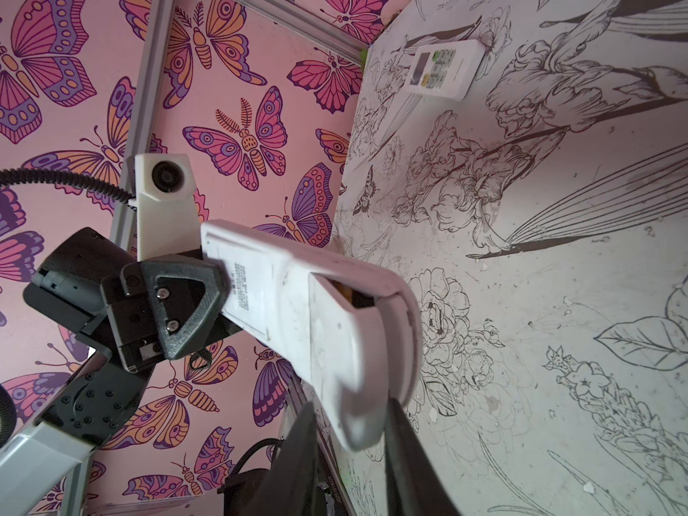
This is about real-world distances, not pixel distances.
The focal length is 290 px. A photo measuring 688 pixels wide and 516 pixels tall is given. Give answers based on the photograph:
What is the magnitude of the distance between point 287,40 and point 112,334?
2.043 feet

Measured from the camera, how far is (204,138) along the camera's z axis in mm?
587

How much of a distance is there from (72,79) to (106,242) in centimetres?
45.0

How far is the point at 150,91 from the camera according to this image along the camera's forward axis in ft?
1.720

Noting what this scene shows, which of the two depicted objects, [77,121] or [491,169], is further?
[77,121]

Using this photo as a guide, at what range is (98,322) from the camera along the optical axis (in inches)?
10.18

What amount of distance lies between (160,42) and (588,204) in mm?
678

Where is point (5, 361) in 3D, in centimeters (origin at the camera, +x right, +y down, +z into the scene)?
(-59.4, 17.0, 52.3)

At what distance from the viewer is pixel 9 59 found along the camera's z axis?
47.4 cm

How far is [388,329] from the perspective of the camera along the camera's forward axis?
0.312 ft

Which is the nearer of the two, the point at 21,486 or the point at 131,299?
the point at 131,299

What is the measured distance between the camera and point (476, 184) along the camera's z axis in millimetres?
282

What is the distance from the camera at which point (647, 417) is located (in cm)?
15.1

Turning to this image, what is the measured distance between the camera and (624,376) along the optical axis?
16.2cm

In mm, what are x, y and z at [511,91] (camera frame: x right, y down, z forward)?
(153, -143, 261)

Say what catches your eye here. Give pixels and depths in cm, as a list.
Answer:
- back cover [335,340]: 10.2 cm

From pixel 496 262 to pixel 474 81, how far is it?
190 millimetres
